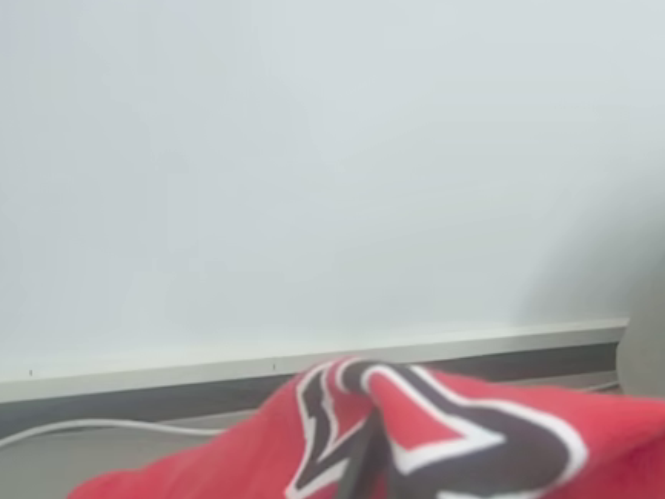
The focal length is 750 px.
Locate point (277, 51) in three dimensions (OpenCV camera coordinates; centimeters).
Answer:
(-3.7, -14.0, 57.5)

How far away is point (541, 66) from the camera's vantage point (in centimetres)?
62.2

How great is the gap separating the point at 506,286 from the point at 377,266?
14.7cm

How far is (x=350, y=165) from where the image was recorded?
0.642m

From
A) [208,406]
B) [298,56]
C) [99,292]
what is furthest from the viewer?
[208,406]

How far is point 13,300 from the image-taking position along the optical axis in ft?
2.131

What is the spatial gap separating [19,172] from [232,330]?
22.6cm

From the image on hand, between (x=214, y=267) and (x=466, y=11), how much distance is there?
0.294 meters

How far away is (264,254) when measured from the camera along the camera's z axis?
2.209ft

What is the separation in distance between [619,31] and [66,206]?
459 millimetres

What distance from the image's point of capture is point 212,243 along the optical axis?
25.86 inches

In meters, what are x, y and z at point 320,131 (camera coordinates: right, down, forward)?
(-0.007, -0.091, 0.618)

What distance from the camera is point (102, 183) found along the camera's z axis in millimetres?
607

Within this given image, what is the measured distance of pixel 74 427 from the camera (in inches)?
28.27

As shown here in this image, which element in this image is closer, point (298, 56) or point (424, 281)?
point (298, 56)

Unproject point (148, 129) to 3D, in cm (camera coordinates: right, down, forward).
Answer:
(-13.2, -8.5, 59.0)

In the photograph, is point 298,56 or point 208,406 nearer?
point 298,56

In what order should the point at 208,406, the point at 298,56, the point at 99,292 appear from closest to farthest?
the point at 298,56
the point at 99,292
the point at 208,406

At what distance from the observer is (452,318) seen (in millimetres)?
768

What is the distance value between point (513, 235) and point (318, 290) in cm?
19.5

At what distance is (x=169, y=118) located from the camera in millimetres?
589

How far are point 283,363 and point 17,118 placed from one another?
30.7 centimetres
